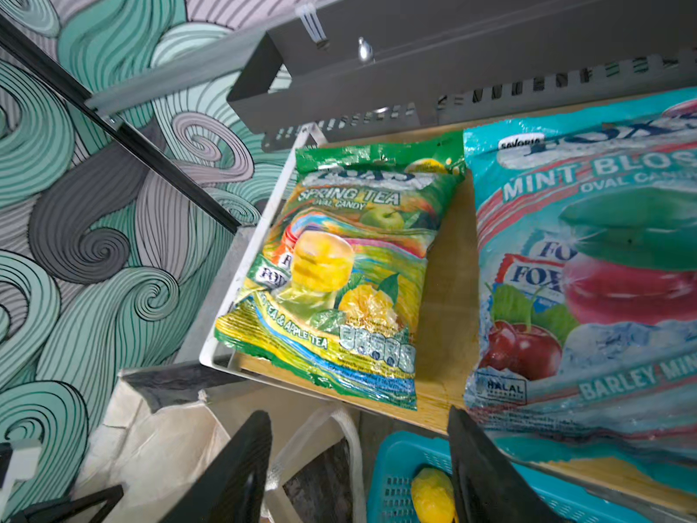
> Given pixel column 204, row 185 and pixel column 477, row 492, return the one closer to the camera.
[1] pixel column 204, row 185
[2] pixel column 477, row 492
[2] pixel column 477, row 492
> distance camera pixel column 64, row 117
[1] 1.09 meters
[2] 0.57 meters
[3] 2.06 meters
[2] 0.57 meters
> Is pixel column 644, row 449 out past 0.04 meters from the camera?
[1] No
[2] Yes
[2] Yes
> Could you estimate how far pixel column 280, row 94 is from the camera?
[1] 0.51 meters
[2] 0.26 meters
[2] 0.26 meters
